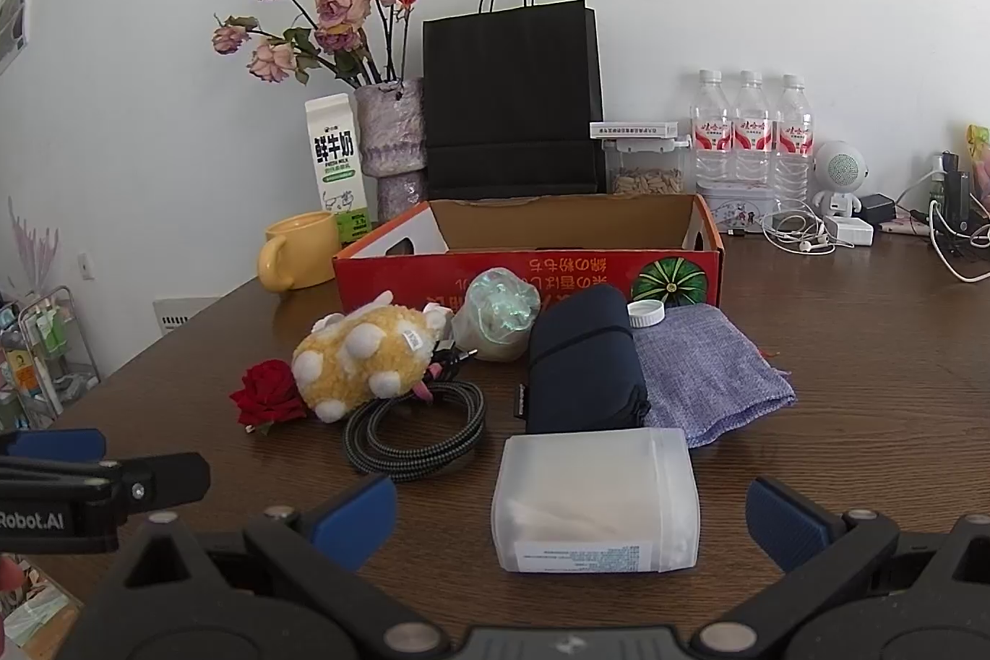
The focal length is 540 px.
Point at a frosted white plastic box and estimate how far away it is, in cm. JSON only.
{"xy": [590, 501], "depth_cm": 21.2}
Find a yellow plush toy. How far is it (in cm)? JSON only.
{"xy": [368, 354], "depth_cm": 29.8}
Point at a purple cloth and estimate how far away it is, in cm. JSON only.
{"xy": [709, 380], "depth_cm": 30.4}
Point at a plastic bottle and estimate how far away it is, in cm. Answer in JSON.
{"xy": [709, 109], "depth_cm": 73.0}
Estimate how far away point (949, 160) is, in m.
0.670
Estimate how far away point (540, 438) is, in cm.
24.9
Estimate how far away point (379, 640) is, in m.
0.054
